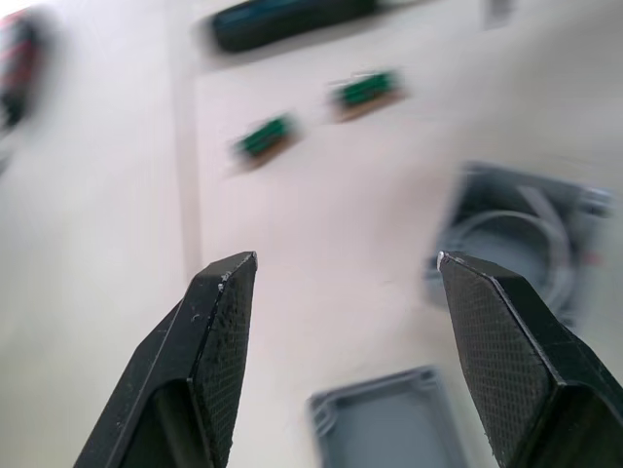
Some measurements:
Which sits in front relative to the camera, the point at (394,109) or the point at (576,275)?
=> The point at (576,275)
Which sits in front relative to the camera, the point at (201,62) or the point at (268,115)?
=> The point at (268,115)
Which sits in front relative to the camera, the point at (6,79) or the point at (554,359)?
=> The point at (554,359)
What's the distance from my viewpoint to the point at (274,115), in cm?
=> 32 cm
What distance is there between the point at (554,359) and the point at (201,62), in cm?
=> 40 cm
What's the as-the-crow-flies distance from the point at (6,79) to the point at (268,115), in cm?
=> 32 cm
